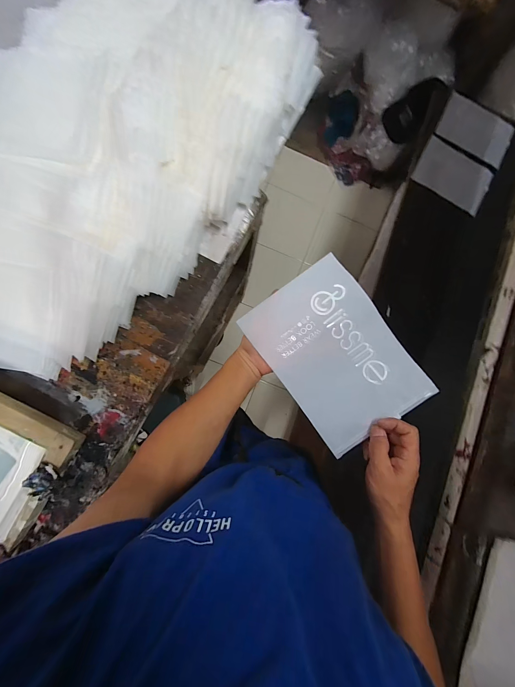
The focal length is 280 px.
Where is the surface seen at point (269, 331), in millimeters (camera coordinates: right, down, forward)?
(18, -18, 407)

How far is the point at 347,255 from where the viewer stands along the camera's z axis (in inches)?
55.89

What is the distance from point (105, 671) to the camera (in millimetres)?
141

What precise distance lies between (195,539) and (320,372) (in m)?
0.265

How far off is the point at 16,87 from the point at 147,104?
255 mm

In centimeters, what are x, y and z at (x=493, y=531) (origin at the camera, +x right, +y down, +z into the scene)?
(39.8, 31.7, 47.3)

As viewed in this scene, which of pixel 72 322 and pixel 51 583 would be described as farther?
pixel 72 322

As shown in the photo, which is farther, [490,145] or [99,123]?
[490,145]

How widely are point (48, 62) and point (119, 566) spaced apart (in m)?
0.723

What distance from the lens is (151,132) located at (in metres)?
0.438

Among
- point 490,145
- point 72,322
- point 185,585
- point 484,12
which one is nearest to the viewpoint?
point 185,585

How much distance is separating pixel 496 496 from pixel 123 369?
665 millimetres

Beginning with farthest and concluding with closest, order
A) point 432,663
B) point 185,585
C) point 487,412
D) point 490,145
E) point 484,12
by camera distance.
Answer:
point 490,145 > point 484,12 > point 487,412 > point 432,663 > point 185,585

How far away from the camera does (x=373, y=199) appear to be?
1.456 m

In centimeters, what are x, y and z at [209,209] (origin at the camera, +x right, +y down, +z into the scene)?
(-7.8, -21.5, 44.9)

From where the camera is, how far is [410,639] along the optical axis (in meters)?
0.312

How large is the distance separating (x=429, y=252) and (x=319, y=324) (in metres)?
0.727

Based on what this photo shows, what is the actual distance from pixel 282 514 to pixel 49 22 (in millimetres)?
847

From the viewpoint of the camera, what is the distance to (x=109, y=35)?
1.517 ft

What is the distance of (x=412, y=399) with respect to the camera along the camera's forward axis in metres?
0.388

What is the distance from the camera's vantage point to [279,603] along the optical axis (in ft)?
0.660

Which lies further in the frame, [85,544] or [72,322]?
[72,322]

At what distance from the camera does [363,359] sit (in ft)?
1.342
